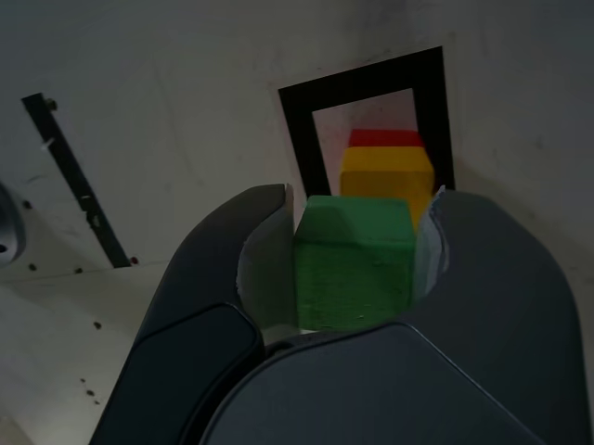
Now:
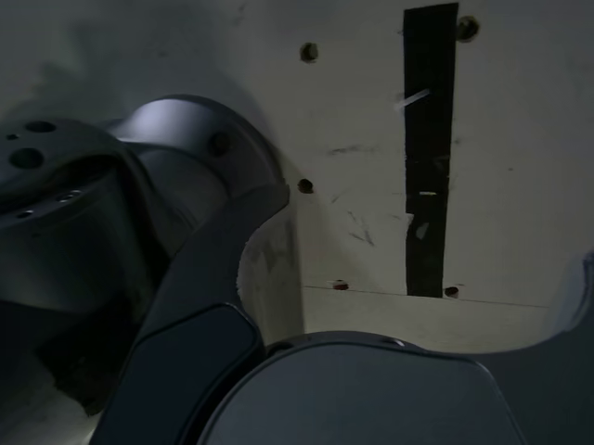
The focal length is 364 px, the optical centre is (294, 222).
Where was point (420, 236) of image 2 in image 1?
[97, 225]
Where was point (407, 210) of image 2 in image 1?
[82, 209]
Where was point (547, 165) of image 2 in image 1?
[126, 169]
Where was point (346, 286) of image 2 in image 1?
[81, 270]
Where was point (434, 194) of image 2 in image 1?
[89, 196]
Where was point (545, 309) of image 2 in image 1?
hidden
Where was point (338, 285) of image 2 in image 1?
[76, 269]
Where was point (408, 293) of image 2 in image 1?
[114, 266]
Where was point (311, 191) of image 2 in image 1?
[30, 207]
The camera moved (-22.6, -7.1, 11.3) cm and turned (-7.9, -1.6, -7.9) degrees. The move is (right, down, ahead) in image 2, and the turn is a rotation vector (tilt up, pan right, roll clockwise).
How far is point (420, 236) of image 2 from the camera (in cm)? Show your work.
In image 1: (97, 225)
Lens distortion: small
Corrected for the turn = (97, 225) rotated by (7.9, 1.6, 7.9) degrees = (112, 148)
Shift in x = 112 - 420 = -308 px
Pixels from centre = 112 - 294 = -182 px
Depth = (focal length × move right - pixels from centre × move ahead) / shift = (364 × (-22.6) - (-182) × 11.3) / (-308) = (-8226.4 - (-2056.6)) / (-308) = -6169.8 / (-308) = 20.0 cm
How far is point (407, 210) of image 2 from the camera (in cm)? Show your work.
In image 1: (82, 209)
Lens distortion: small
Corrected for the turn = (82, 209) rotated by (7.9, 1.6, 7.9) degrees = (99, 130)
Shift in x = 99 - 407 = -308 px
Pixels from centre = 99 - 294 = -195 px
Depth = (focal length × move right - pixels from centre × move ahead) / shift = (364 × (-22.6) - (-195) × 11.3) / (-308) = (-8226.4 - (-2203.5)) / (-308) = -6022.9 / (-308) = 19.6 cm
